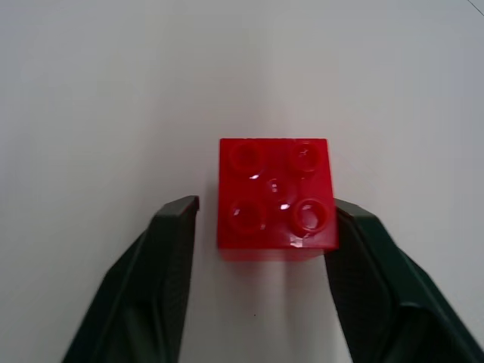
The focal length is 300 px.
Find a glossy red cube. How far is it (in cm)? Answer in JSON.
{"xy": [277, 197], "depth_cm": 8.0}
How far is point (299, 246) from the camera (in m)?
0.077
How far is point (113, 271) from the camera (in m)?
0.067
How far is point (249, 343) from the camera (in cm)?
9.6
